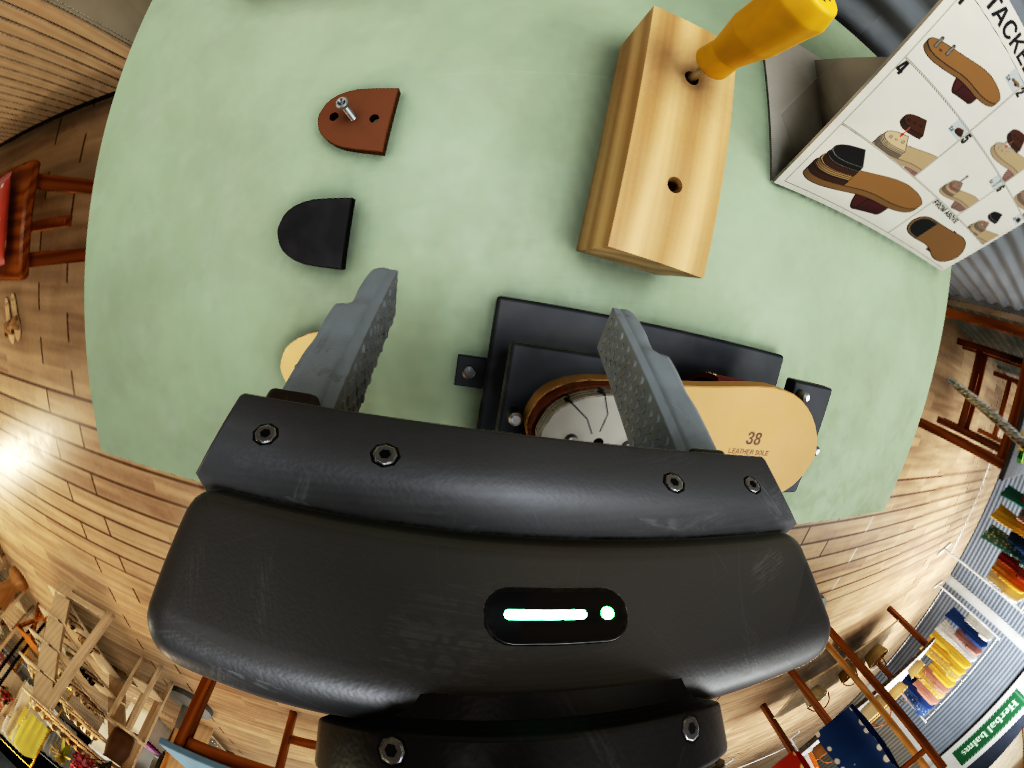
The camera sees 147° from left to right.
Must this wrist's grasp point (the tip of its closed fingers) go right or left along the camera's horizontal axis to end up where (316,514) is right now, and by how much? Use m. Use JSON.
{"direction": "left", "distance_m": 0.024}

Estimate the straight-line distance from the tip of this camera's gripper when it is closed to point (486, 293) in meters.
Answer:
0.145

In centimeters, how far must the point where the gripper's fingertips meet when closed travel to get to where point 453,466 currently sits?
9.9

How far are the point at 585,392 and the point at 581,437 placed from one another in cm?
2.3

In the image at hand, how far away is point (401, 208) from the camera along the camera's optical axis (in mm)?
263

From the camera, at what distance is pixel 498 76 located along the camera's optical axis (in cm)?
24.1

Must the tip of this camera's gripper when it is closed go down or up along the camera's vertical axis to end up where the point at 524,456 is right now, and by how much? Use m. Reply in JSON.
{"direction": "down", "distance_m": 0.041}

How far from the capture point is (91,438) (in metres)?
1.035

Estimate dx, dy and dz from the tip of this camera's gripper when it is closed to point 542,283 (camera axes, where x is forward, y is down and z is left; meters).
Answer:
(0.141, -0.047, -0.026)

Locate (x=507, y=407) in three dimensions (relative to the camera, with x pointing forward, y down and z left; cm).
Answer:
(22.5, 1.3, 0.3)

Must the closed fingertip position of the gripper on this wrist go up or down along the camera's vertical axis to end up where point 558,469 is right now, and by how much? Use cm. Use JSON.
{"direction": "down", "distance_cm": 4.3}

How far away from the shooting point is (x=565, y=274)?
0.291 m

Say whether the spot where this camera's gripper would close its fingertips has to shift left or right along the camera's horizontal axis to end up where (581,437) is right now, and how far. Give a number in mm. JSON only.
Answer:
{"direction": "right", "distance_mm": 38}

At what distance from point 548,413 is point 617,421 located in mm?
36

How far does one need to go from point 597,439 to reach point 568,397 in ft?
0.102

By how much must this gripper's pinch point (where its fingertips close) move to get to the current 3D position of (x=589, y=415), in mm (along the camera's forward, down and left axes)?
(44, 44, -41)

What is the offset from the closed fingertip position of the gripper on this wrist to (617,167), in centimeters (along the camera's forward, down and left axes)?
(7.0, -10.8, -7.0)

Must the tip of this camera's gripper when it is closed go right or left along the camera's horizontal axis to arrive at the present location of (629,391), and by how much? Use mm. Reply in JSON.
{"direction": "right", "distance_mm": 42}

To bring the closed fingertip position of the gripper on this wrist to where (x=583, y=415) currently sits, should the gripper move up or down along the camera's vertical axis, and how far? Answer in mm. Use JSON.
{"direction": "down", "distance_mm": 44}

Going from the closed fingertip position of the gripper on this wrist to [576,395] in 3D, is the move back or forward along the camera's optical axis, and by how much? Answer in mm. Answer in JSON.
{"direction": "forward", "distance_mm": 47}
